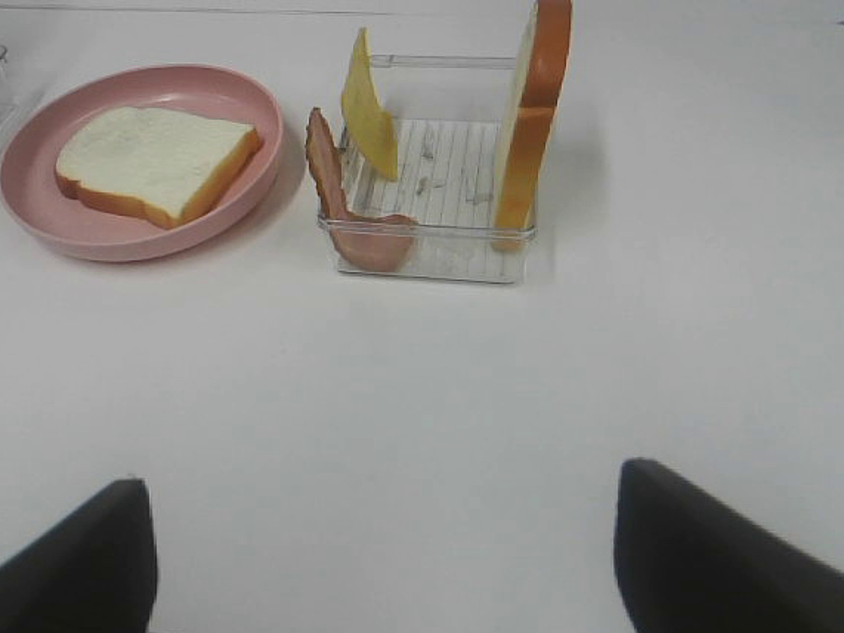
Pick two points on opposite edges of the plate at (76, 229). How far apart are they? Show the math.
True size: about 20.0 cm
Edges: (1, 199), (282, 129)
Size in the image = sqrt((282 - 1)^2 + (199 - 129)^2) = 290 px
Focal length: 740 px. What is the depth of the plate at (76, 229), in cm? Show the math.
Depth = focal length * true size / size in the image = 740 * 20.0 / 290 = 51.0 cm
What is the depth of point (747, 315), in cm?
44.5
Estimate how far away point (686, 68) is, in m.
0.609
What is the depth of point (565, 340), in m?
0.441
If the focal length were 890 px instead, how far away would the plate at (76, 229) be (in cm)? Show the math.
Depth = focal length * true size / size in the image = 890 * 20.0 / 290 = 61.4 cm
